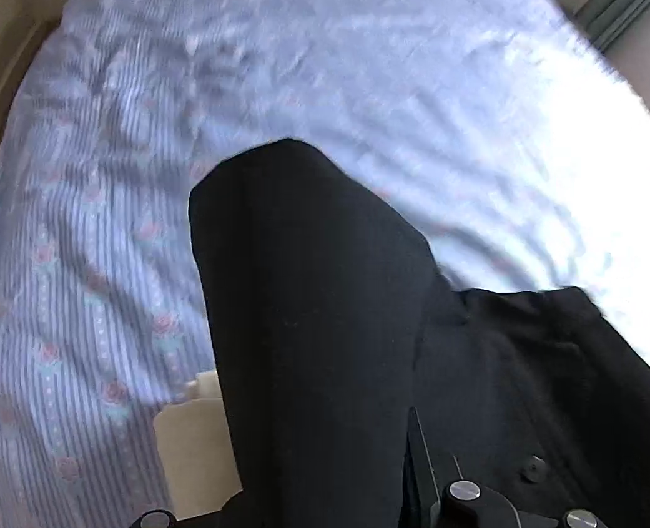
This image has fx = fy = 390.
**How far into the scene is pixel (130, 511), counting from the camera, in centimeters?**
Somewhere near 19.3 cm.

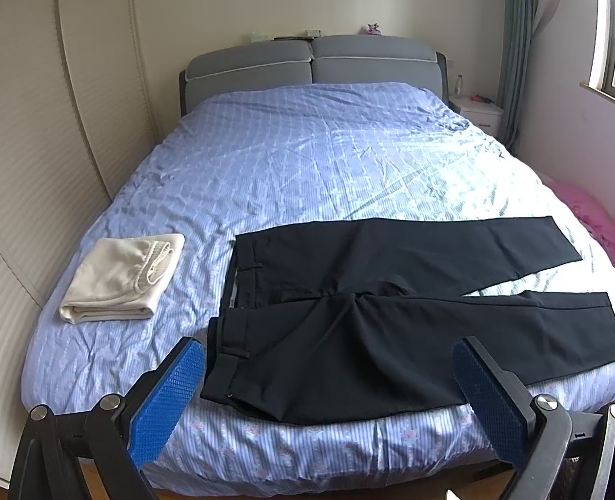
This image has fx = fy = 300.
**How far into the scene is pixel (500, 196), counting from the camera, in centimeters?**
Somewhere near 77.5 cm.

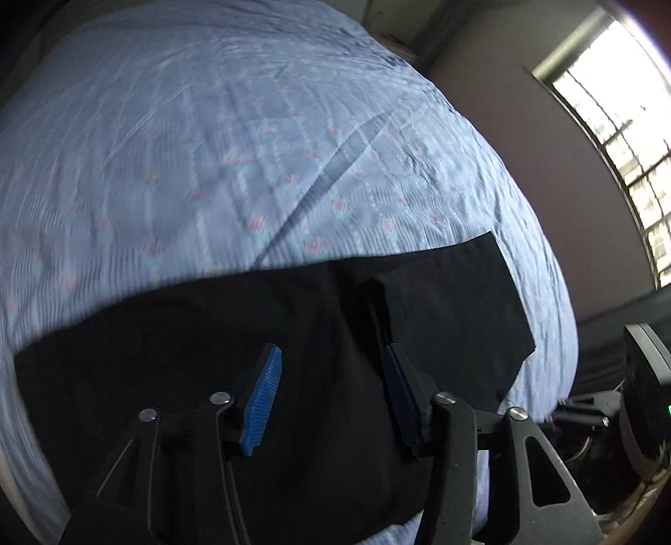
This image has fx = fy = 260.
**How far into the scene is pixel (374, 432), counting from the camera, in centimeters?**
Somewhere near 18.5 cm.

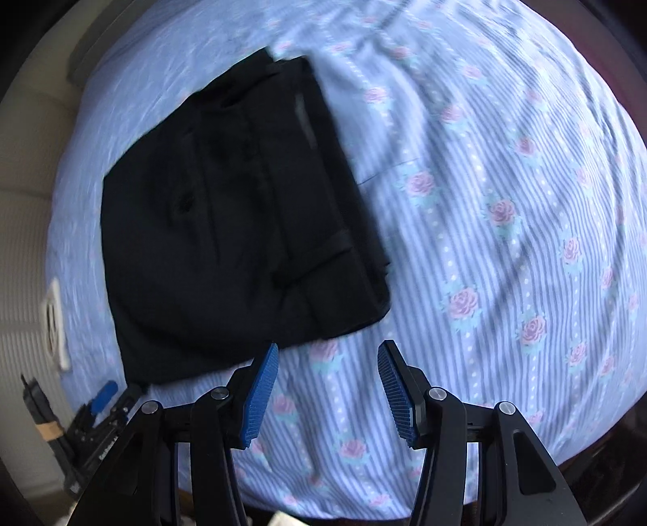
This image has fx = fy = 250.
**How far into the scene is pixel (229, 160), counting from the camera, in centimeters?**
Somewhere near 18.1 cm.

